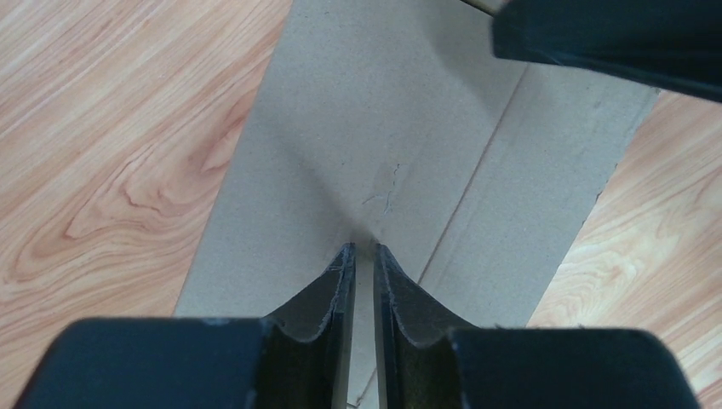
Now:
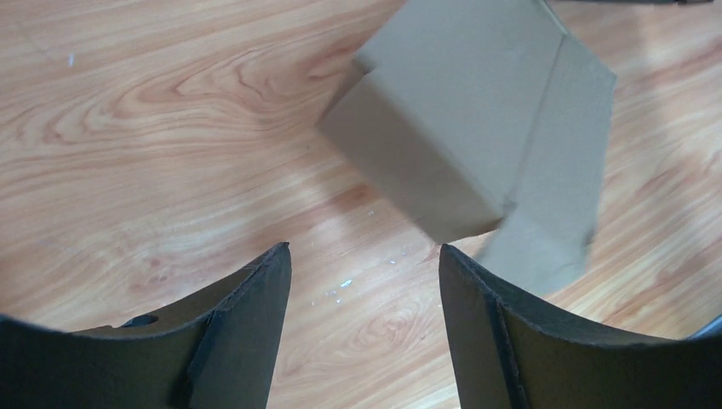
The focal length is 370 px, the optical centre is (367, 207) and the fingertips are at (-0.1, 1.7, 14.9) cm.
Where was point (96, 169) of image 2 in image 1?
[23, 338]
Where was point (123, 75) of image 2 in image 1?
[9, 236]
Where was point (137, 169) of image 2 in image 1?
[63, 327]
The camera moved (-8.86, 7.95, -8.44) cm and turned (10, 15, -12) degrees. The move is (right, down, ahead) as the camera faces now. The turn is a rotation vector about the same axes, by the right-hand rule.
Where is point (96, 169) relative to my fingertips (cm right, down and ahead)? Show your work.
In image 1: (23, 338)
Lens distortion: small
Corrected for the turn = (23, 338) rotated by (-10, -15, 12) degrees = (-314, 360)
Parallax in x = -314 − 96 = -410 px
Pixels from centre = -314 − 367 = -681 px
Depth = (focal length × move right − pixels from centre × move ahead) / parallax = (370 × (-8.86) − (-681) × (-8.44)) / (-410) = (-3278.2 − 5747.64) / (-410) = -9025.84 / (-410) = 22.0 cm
Right of the camera ≈ -16.4 cm
Down from the camera ≈ -2.3 cm
Offset = (right, down, depth) − fingertips = (-16.4, -2.3, 22.0) − (-0.1, 1.7, 14.9) = (-16.3, -4.0, 7.1) cm
Between the fingers? no
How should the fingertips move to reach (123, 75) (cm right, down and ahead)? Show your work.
In image 1: (9, 236)
Lens distortion: small
Corrected for the turn = (9, 236) rotated by (-10, -15, 12) degrees = (-263, 207)
Parallax in x = -263 − 123 = -386 px
Pixels from centre = -263 − 367 = -630 px
Depth = (focal length × move right − pixels from centre × move ahead) / parallax = (370 × (-8.86) − (-630) × (-8.44)) / (-386) = (-3278.2 − 5317.2) / (-386) = -8595.4 / (-386) = 22.3 cm
Right of the camera ≈ -15.0 cm
Down from the camera ≈ -8.1 cm
Offset = (right, down, depth) − fingertips = (-15.0, -8.1, 22.3) − (-0.1, 1.7, 14.9) = (-14.9, -9.8, 7.4) cm
Between the fingers? no
